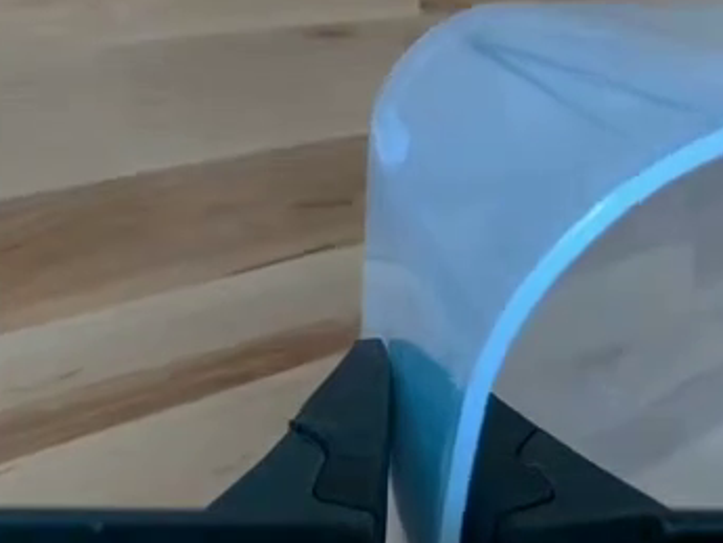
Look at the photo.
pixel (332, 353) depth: 28.9 centimeters
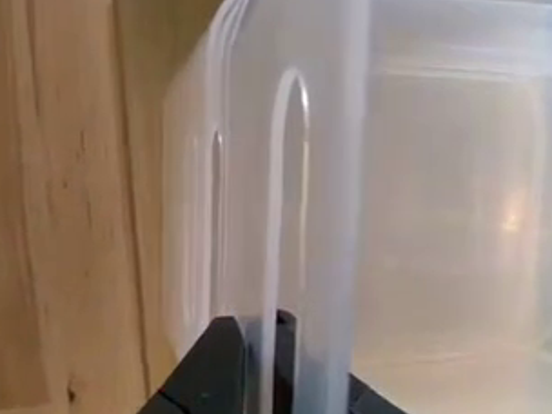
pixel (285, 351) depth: 8.8 centimeters
